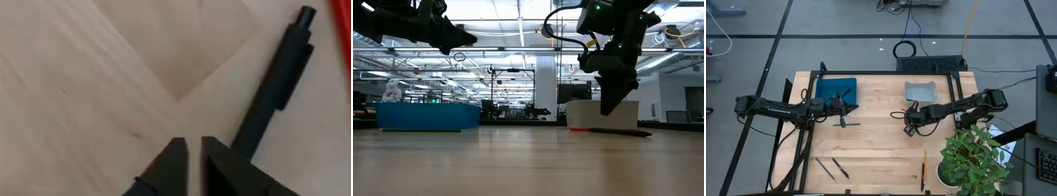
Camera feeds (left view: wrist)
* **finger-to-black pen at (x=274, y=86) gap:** 2.1 inches
